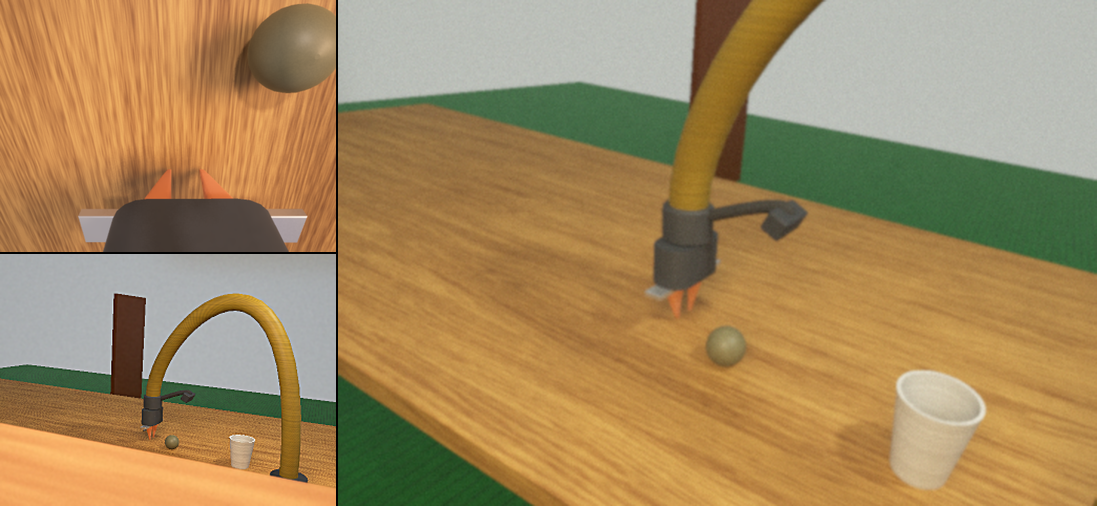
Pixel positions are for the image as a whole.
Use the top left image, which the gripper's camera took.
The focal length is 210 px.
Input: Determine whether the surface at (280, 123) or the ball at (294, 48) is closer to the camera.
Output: The ball at (294, 48) is closer to the camera.
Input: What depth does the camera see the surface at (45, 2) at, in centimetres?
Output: Somewhere near 12.1 centimetres.
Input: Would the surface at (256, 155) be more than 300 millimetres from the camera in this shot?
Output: nope
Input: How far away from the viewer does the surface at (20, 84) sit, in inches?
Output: The camera is 5.6 inches from the surface at (20, 84).
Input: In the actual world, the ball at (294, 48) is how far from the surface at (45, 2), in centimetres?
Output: Close to 13.3 centimetres.
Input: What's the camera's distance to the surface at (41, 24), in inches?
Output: That's 5.0 inches.
